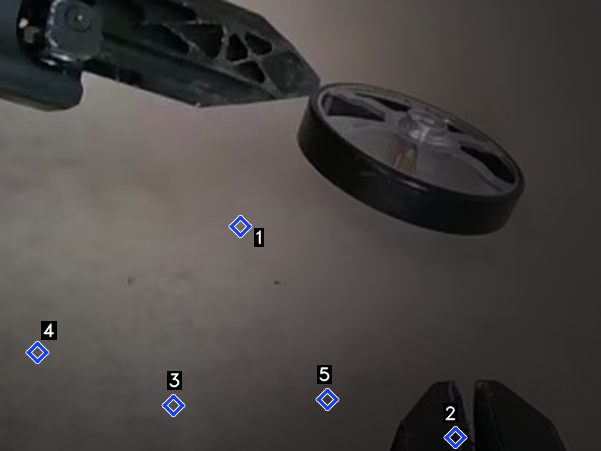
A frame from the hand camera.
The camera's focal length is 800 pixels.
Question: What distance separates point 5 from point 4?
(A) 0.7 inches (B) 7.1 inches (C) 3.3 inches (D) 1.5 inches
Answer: (C) 3.3 inches

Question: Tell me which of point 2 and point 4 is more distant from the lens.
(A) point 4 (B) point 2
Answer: (A) point 4

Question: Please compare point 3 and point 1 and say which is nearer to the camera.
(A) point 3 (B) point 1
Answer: (A) point 3

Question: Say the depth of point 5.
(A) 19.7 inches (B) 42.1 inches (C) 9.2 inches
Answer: (C) 9.2 inches

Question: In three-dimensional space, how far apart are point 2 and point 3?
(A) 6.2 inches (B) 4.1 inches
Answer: (A) 6.2 inches

